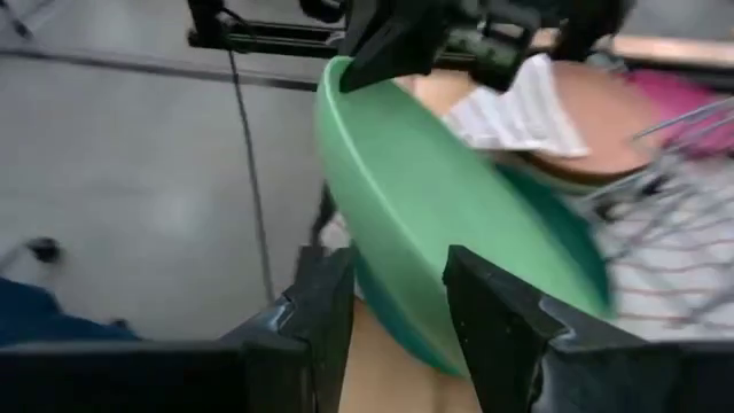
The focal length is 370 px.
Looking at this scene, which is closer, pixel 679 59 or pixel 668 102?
pixel 668 102

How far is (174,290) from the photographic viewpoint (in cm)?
129.3

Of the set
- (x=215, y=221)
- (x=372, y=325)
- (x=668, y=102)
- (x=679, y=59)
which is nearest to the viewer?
(x=372, y=325)

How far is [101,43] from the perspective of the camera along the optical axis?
2.168 meters

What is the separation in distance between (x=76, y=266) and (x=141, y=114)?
2.786 feet

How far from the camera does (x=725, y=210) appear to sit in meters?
0.451

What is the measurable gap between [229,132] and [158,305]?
0.885 m

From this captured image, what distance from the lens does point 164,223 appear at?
4.780 ft

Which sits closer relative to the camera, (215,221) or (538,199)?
(538,199)

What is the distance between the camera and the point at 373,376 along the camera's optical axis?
31.6 centimetres

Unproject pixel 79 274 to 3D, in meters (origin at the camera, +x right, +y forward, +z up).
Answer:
(-1.013, 1.299, -0.250)

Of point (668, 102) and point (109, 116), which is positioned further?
point (109, 116)

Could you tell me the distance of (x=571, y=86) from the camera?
51.7 cm

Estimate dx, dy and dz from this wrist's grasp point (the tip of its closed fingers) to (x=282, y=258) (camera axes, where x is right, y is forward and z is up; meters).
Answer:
(-0.330, 1.302, -0.189)

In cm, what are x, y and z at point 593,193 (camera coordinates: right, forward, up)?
(26.5, 43.2, 1.3)

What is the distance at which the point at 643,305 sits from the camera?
1.211 ft

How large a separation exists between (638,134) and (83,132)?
6.950 feet

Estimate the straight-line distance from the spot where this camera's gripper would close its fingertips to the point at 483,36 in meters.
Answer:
0.201

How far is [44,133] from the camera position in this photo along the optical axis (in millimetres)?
1711

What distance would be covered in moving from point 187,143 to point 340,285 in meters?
1.873

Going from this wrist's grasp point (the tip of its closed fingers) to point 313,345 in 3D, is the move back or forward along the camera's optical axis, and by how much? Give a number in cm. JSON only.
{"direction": "back", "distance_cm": 5.1}

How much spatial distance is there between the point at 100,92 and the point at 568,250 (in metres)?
2.302

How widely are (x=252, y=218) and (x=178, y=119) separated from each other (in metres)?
0.741

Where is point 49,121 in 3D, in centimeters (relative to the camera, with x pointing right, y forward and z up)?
(-152.3, 176.7, 39.8)

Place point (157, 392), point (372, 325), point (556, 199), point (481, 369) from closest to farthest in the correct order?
point (157, 392) → point (481, 369) → point (372, 325) → point (556, 199)

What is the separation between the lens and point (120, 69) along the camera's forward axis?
6.766 ft

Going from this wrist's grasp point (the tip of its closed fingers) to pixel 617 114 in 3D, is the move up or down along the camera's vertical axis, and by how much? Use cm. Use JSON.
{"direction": "up", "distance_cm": 13.7}
